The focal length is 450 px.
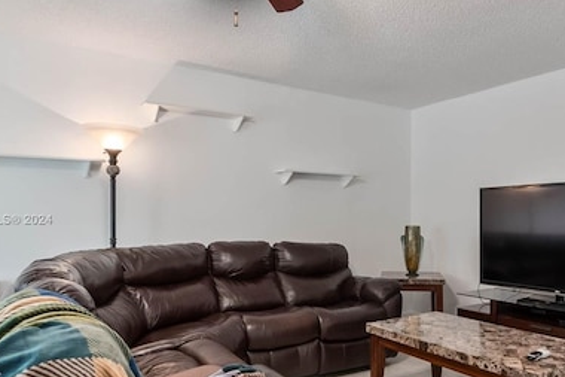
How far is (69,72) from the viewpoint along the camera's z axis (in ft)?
11.5

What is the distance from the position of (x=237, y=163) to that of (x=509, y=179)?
2470 mm

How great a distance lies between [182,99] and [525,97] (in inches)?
117

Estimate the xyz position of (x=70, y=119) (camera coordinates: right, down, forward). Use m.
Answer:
(-1.50, -0.48, 3.49)

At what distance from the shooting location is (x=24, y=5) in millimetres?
2885

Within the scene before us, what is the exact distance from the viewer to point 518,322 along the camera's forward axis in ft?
9.81

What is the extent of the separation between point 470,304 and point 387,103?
2.26m

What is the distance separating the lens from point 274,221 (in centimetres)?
421

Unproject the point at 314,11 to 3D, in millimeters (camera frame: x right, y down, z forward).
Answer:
(203, -1036, 2715)

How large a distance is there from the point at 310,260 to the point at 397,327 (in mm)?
1290

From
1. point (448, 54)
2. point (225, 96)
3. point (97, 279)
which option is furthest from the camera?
point (225, 96)

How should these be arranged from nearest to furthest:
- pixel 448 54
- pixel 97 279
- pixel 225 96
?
1. pixel 97 279
2. pixel 448 54
3. pixel 225 96

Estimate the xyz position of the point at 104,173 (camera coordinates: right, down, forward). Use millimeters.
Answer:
(-1309, -99, 3567)

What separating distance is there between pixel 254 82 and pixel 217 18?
1.28m

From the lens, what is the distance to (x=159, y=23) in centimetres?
303

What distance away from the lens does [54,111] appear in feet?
11.3

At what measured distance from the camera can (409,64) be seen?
3568 mm

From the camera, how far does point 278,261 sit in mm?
3778

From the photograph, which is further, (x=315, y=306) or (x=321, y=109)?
(x=321, y=109)

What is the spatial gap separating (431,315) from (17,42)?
3400mm

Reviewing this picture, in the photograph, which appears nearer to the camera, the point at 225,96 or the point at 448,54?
the point at 448,54

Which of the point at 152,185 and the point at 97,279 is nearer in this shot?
the point at 97,279

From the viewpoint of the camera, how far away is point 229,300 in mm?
3404
